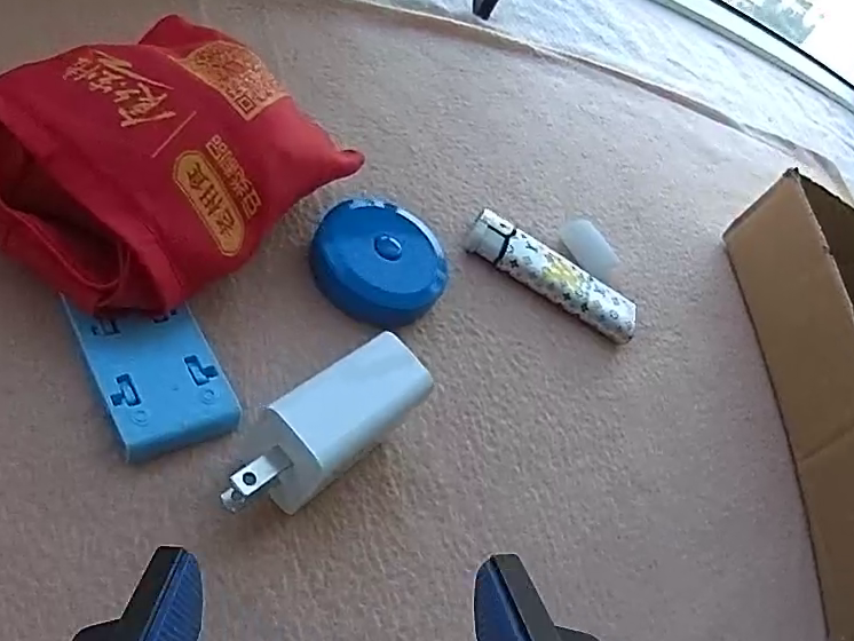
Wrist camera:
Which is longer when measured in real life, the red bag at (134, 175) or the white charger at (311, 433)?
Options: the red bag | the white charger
the red bag

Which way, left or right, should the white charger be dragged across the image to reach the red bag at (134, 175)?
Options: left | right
left

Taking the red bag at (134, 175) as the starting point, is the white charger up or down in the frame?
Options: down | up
down

